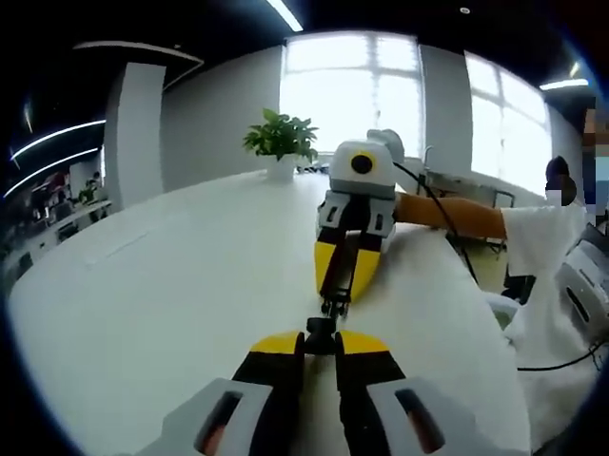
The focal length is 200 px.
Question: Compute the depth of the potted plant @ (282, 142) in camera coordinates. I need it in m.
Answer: Around 0.852 m

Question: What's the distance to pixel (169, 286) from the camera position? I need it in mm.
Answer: Around 186 mm

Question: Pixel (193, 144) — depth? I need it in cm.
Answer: Around 250.3 cm

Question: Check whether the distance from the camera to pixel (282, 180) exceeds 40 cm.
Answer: Yep

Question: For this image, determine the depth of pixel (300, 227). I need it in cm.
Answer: Around 35.0 cm

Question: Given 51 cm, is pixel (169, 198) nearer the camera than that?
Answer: Nope

